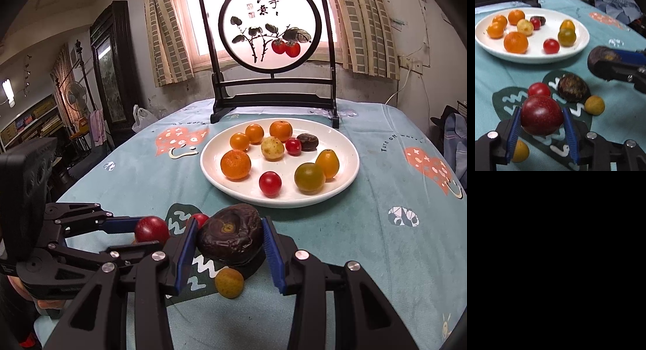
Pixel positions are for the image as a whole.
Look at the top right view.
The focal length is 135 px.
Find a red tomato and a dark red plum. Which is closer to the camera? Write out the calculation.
Red tomato: pixel (539, 89), depth ≈ 16.9 cm
Dark red plum: pixel (541, 118), depth ≈ 10.4 cm
Compare the depths: 10.4 < 16.9
Closer to the camera: dark red plum
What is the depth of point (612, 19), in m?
0.45
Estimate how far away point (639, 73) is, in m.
0.09
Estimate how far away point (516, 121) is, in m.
0.09
